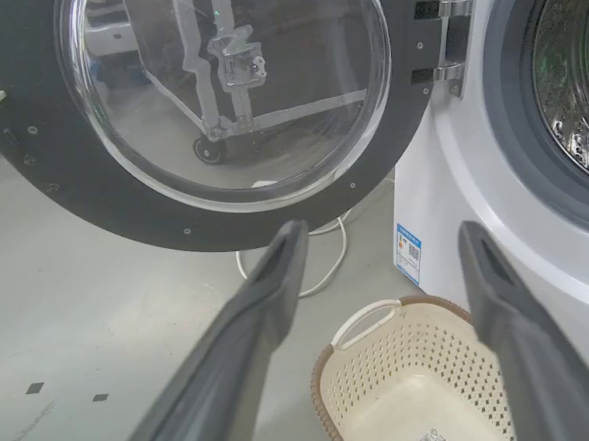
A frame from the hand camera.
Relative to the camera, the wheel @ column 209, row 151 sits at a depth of 404 millimetres.
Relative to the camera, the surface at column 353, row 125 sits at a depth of 403 millimetres.
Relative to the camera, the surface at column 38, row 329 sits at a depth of 816 millimetres.
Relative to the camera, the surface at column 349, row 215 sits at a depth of 970 millimetres.
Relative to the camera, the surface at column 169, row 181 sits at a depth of 409 millimetres.
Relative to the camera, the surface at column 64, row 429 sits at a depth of 635 millimetres.
